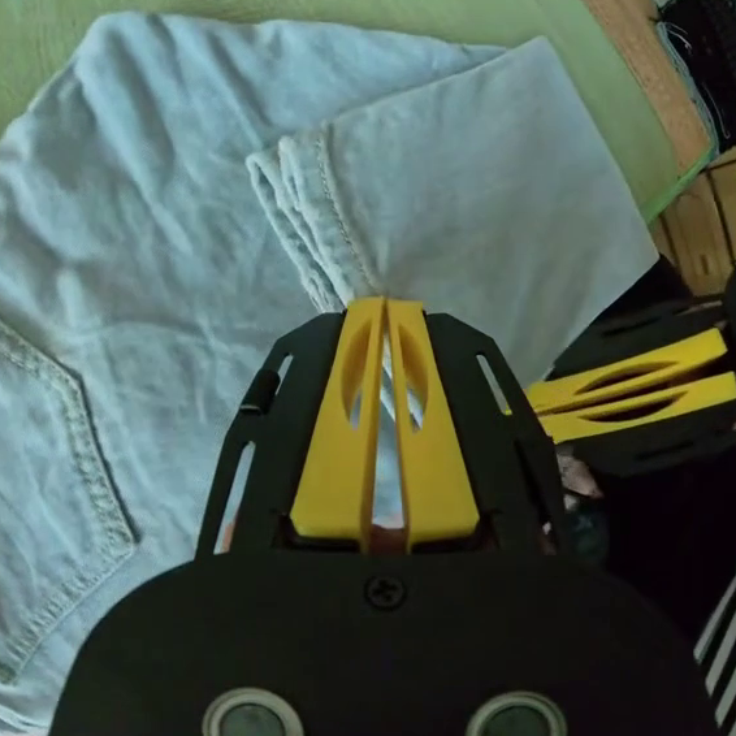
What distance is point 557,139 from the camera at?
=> 30.8 centimeters
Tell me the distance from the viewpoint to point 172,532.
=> 20.6 centimeters
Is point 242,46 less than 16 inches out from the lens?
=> Yes
